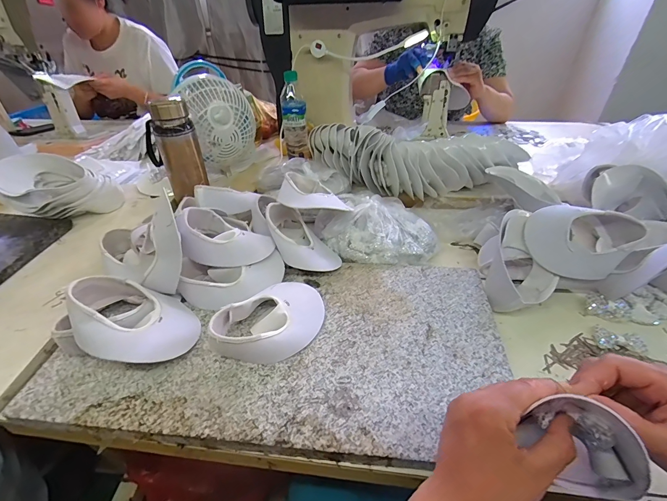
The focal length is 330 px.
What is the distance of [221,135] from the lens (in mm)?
765

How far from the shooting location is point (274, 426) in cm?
36.8

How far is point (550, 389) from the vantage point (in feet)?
0.80

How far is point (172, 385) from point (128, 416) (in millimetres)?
53

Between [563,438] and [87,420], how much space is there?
1.544 feet

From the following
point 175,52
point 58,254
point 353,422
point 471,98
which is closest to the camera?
point 353,422

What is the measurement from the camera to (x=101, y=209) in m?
0.71

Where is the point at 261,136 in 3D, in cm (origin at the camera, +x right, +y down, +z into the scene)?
(-21.9, -34.8, 102.1)

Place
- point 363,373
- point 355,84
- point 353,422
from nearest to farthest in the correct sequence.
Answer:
point 353,422 → point 363,373 → point 355,84

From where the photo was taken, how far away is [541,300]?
19.55 inches

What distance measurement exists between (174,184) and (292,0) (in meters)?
0.52

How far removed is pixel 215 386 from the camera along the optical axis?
0.41m

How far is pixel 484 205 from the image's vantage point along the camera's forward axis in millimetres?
714

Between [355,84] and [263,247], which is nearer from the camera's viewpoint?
[263,247]

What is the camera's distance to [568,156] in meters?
0.75

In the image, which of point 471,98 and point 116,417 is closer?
point 116,417

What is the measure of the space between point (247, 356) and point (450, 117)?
1056 millimetres

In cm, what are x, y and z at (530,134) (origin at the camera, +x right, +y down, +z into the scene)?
(58.6, -34.4, 99.0)

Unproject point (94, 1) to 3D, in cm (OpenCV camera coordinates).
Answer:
(-77.9, -81.1, 108.6)

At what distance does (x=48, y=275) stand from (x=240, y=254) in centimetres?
36.8

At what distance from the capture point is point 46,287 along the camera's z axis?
0.57 meters

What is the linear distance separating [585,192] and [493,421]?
2.052 ft

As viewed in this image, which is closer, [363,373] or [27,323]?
[363,373]
